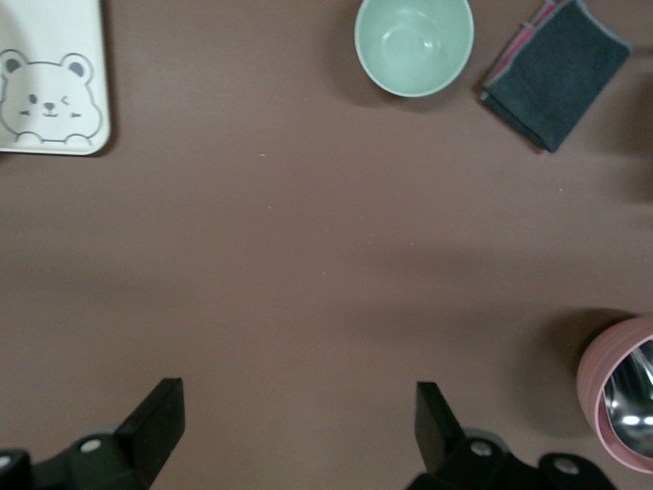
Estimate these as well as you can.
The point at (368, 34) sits 41.9 cm from the camera.
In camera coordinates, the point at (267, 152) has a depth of 47.4 cm.
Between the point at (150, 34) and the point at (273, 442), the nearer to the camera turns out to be the point at (150, 34).
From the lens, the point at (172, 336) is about 52.5 cm away.
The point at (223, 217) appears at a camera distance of 49.1 cm.
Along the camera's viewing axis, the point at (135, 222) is 49.0 cm out.
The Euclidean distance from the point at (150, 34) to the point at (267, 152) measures 18.4 cm.
